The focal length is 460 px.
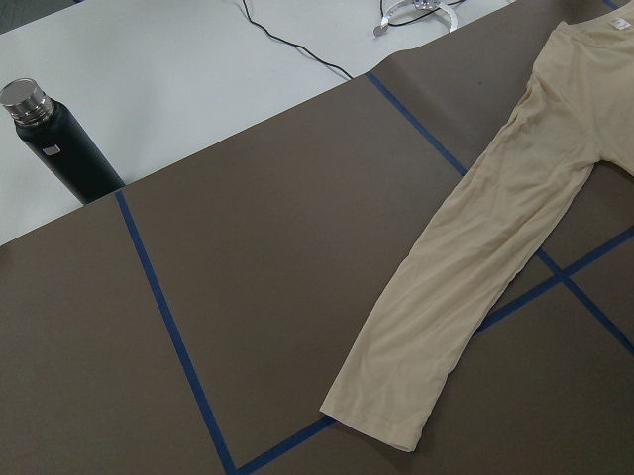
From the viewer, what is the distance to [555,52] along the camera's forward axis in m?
0.675

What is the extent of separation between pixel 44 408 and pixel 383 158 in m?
0.492

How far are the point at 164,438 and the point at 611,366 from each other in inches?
17.76

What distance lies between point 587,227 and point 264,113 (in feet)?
1.783

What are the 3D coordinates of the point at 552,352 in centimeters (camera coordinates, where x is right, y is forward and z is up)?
(23.8, 46.7, -11.4)

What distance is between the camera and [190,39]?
0.953 meters

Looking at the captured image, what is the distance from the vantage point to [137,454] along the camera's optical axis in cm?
45.8

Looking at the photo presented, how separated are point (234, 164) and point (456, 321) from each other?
353 mm

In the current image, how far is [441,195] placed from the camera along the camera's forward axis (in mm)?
575

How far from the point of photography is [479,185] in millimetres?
571

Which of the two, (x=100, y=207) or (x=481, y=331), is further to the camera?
(x=100, y=207)

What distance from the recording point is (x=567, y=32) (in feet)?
2.274

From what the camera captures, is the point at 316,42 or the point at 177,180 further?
the point at 316,42

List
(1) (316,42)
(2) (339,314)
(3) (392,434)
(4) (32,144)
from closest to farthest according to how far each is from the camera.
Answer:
(3) (392,434) → (2) (339,314) → (4) (32,144) → (1) (316,42)

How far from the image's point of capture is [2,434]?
480mm

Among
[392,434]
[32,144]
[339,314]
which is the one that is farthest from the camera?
[32,144]

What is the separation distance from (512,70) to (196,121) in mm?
527

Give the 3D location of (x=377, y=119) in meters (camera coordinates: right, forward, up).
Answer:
(0.085, 0.648, 0.170)

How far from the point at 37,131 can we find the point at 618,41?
2.697ft

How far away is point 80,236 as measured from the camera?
59.8 cm

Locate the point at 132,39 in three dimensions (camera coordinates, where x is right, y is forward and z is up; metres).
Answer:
(-0.392, 0.972, 0.426)

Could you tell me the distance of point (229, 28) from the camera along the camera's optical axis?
37.69 inches

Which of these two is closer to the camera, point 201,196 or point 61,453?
point 61,453
